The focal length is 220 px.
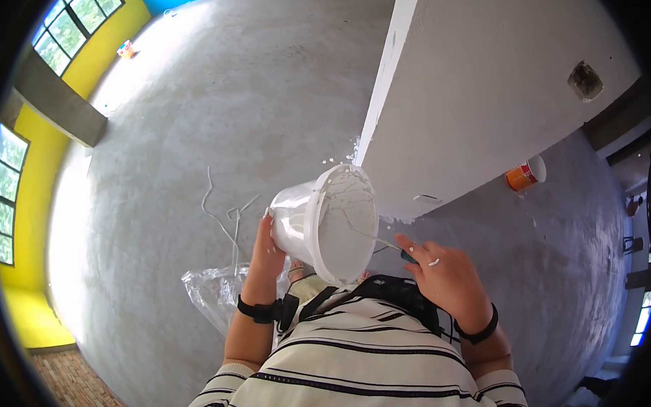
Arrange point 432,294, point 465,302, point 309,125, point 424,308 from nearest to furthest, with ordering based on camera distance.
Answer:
point 465,302, point 432,294, point 424,308, point 309,125

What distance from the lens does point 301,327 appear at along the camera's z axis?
31.2 cm

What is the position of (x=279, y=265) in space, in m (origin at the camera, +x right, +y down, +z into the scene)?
(-0.082, 0.109, 0.377)

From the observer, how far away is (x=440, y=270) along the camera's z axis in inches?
9.84

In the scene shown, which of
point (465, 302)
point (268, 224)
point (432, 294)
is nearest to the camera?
point (465, 302)

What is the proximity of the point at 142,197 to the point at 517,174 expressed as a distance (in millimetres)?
3202

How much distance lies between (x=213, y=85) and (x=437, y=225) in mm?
2278

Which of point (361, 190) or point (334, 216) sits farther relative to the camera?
point (334, 216)

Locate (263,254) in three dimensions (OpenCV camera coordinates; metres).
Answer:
(-0.098, 0.080, 0.334)

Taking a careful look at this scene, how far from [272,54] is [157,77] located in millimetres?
1428

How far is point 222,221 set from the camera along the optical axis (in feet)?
4.587

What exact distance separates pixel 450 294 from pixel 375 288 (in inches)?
7.08

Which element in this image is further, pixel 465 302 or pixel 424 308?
pixel 424 308

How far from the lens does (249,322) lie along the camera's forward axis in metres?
0.327

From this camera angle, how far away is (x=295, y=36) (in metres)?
1.854

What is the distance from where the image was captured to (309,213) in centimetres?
26.0

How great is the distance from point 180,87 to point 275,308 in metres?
2.351

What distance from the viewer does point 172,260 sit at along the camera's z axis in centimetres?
135.8

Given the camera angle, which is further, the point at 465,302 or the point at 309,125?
the point at 309,125

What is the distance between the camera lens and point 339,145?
1.634 m

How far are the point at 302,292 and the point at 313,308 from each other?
0.173 metres

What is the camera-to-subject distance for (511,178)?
1.390m

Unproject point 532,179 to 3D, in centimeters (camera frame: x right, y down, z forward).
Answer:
(167.8, -19.6, 119.2)
